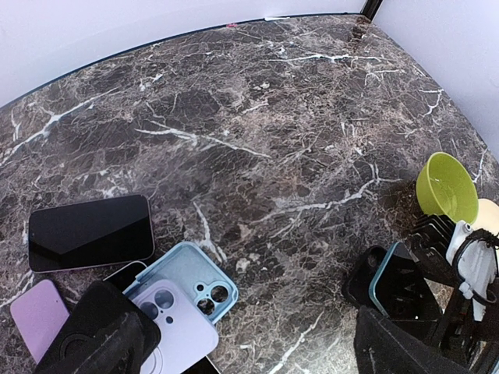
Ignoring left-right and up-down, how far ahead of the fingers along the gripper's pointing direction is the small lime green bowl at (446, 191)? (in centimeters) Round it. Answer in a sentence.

Projected onto the approach axis, the distance from the fingertips to the small lime green bowl at (446, 191) comes to 24 cm.

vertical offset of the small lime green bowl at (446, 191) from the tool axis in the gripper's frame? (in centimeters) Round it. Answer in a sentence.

The up/down move of the end effector in its own frame that lines it up with the small lime green bowl at (446, 191) is 5 cm down.

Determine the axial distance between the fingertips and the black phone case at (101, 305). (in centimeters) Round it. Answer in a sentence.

The forward distance from the fingertips along the gripper's pointing direction to the black phone case at (101, 305) is 6 cm.

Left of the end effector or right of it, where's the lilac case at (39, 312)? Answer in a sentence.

The lilac case at (39, 312) lies to the gripper's left.

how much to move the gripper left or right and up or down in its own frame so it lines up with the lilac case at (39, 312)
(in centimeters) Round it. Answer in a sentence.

To center the lilac case at (39, 312) on the tool axis, the gripper moves 21 cm to the left and 11 cm down.

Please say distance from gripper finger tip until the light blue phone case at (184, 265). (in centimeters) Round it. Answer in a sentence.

From the fingertips, the distance to the light blue phone case at (184, 265) comes to 15 cm.

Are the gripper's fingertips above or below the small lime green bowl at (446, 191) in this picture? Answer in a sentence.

In the picture, the gripper's fingertips are below the small lime green bowl at (446, 191).

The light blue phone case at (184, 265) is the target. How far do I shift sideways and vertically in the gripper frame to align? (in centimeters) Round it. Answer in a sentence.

Aligning the claw with the light blue phone case at (184, 265) in the end effector's frame takes 6 cm to the left and 7 cm down.

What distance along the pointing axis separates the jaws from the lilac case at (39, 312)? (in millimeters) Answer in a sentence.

The gripper's remaining advance to be level with the lilac case at (39, 312) is 64 mm.

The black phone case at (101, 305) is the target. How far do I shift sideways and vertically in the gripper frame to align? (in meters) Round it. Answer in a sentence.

In gripper coordinates, pointing the fingers straight at the black phone case at (101, 305) calls for a shift of 0.12 m to the left and 0.07 m down.

